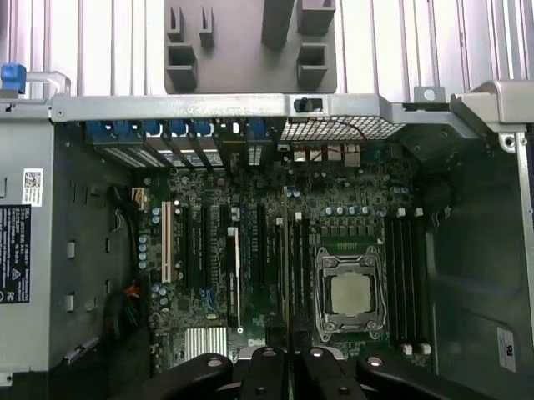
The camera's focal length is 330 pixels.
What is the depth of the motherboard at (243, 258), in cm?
36.5
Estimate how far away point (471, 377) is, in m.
0.301
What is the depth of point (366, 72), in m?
0.409
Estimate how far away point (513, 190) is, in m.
0.239
